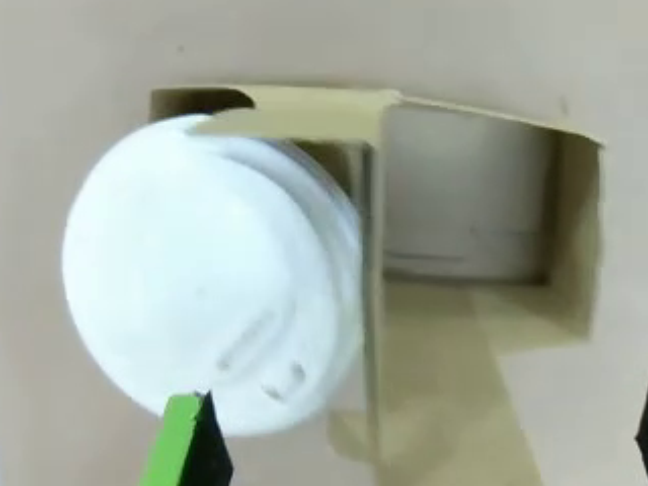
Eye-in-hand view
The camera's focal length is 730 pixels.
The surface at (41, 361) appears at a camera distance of 39.5 cm.
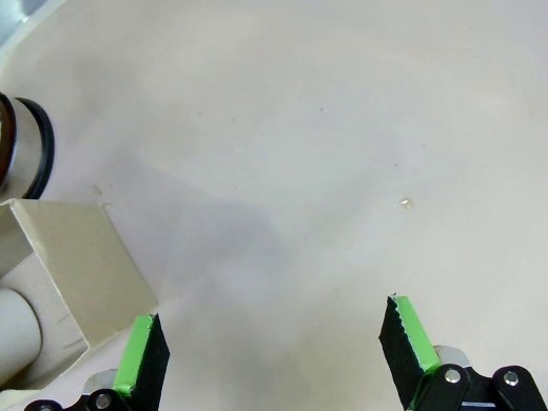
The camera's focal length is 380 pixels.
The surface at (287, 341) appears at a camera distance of 23.1 cm.
